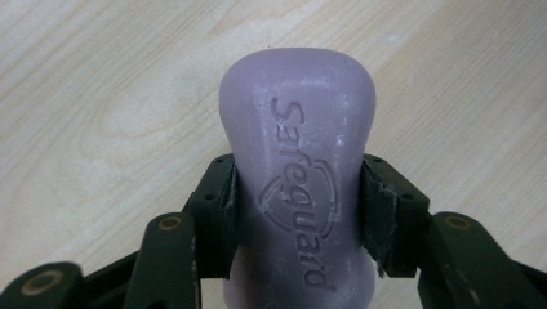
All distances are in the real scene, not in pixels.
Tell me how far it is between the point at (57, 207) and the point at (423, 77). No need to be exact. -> 8 in
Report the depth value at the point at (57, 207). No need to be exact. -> 5 in
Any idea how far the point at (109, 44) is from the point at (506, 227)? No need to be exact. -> 9 in
